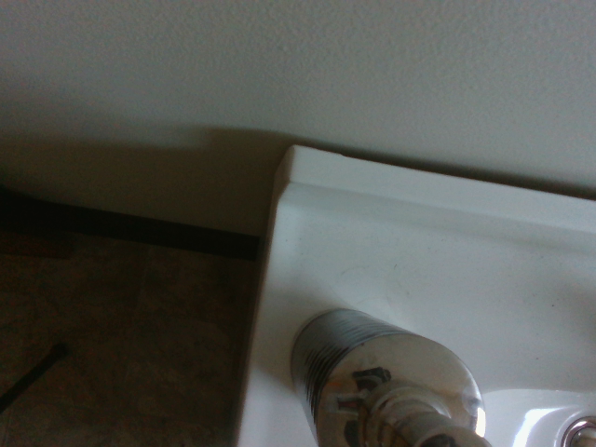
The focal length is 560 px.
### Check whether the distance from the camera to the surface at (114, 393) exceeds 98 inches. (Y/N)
N.

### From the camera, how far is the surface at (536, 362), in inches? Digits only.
13.9

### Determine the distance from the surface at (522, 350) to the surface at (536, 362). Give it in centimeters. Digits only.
1.2

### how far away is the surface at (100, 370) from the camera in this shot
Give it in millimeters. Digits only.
1136

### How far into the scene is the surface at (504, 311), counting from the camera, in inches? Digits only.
13.9

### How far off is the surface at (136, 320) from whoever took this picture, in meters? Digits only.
1.148

